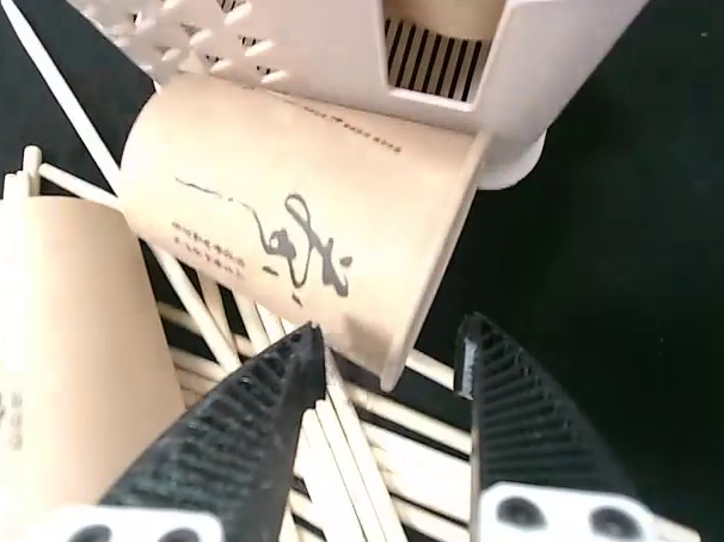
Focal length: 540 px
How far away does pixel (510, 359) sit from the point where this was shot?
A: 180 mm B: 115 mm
B: 115 mm
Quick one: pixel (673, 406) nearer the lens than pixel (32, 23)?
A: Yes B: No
A: Yes
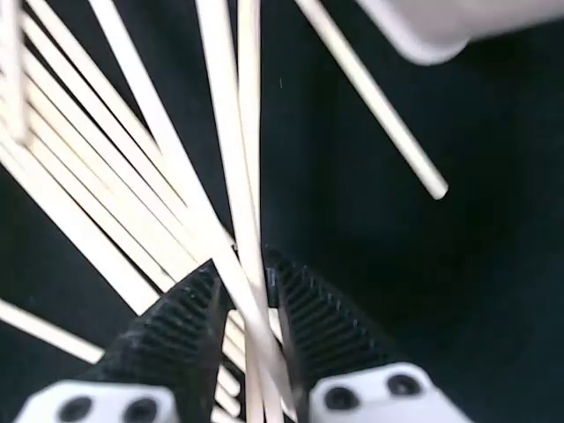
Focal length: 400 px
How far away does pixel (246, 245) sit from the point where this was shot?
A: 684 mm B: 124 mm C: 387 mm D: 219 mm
B: 124 mm
